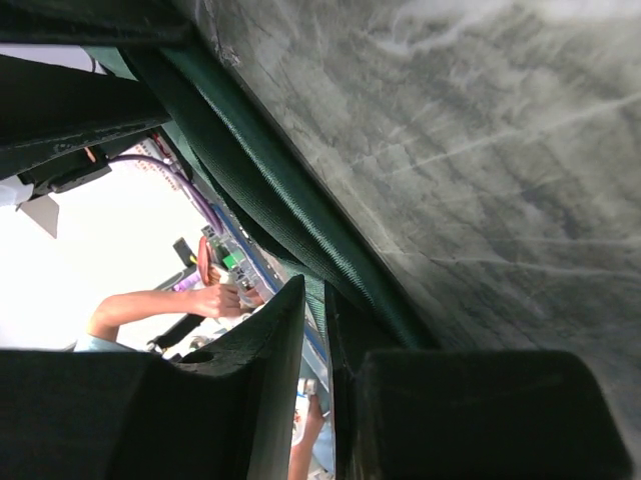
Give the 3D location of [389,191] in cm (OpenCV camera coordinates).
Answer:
(1.2, -0.9, 7.9)

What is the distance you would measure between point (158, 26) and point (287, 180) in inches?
2.29

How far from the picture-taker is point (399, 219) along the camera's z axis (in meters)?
0.083

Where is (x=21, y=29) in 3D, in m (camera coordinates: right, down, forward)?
(-0.070, -0.047, 0.089)

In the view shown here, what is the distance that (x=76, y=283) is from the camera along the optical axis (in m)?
2.401

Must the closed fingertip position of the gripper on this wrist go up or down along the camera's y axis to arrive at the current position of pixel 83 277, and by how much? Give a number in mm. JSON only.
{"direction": "down", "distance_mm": 225}

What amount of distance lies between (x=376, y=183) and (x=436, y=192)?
1.9 cm

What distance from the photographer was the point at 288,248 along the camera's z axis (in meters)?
0.123

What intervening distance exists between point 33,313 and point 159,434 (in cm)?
297.5

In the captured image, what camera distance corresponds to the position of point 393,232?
0.089 m

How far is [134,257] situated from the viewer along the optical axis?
2.472m

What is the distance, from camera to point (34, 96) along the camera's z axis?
4.54 inches

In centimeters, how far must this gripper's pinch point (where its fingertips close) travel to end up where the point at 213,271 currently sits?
97.0

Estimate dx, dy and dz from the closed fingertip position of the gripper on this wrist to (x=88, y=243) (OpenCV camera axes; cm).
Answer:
(-145.3, 1.5, 223.1)

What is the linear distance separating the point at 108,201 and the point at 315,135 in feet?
8.649

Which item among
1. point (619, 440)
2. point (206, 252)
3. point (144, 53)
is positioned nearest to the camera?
point (619, 440)

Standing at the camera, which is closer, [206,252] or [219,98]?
[219,98]

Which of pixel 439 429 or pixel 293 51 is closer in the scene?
pixel 439 429

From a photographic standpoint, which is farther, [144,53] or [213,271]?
[213,271]

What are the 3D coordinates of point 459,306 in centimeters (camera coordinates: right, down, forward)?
(2.8, 1.4, 8.3)

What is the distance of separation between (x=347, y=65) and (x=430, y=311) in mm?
61

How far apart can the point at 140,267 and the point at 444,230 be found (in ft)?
8.892

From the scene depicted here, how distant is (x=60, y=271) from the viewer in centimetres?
237.2

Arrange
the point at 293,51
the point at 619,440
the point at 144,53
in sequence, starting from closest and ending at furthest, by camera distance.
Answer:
the point at 619,440
the point at 293,51
the point at 144,53

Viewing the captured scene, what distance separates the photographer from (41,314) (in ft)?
7.852

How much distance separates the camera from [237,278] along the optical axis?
2.967 ft

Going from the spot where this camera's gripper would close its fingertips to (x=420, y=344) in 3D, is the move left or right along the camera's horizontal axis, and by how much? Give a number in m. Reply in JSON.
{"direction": "right", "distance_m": 0.030}
